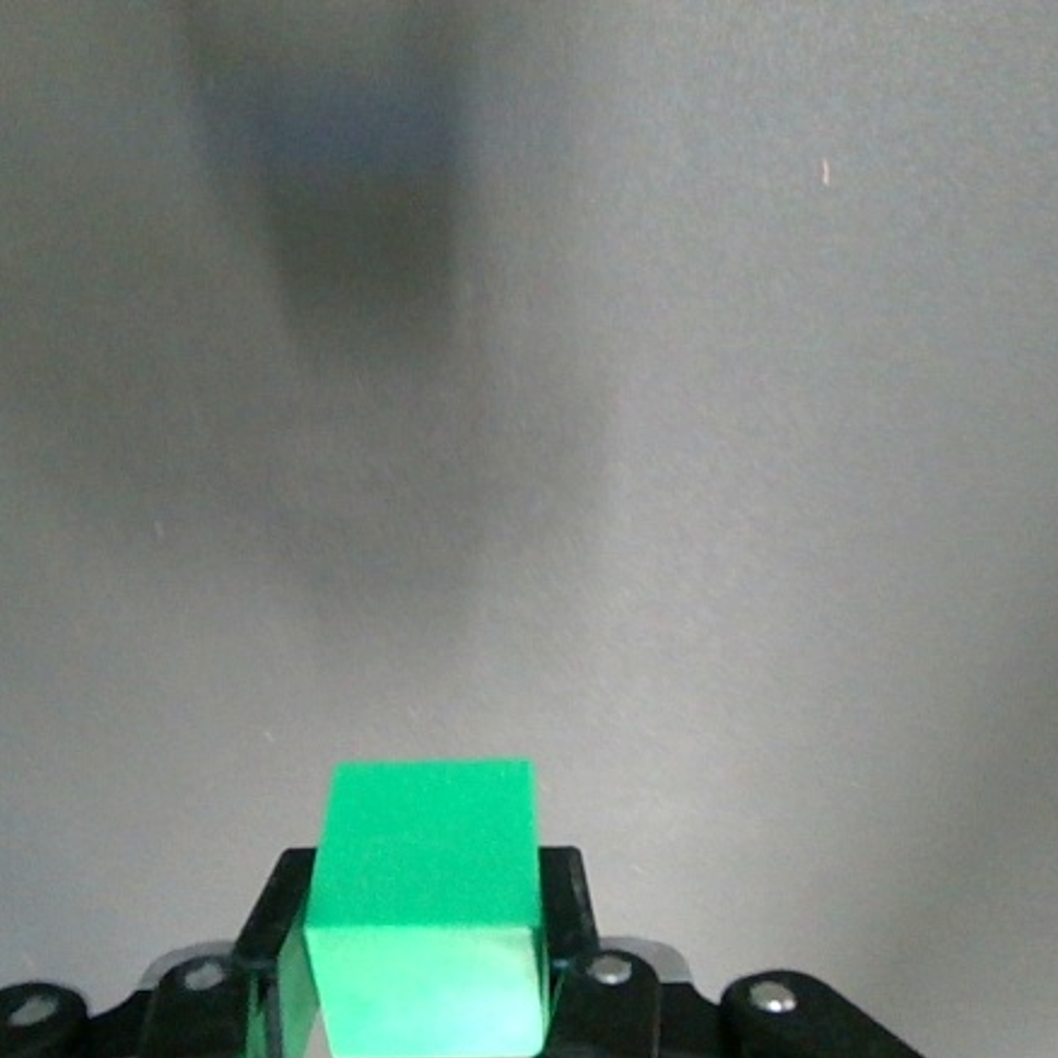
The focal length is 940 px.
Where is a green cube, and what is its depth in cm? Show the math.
Location: (427, 897)
Edges: (420, 765), (429, 1056)
Span in the image = √((429 − 420)² + (1056 − 765)²) = 291 px
Real span ≈ 4.5 cm
Distance = focal length × real span / span in the image = 940 × 4.5 / 291 = 14.5 cm
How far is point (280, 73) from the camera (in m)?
0.176
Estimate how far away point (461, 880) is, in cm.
13.7
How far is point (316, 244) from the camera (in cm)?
19.6
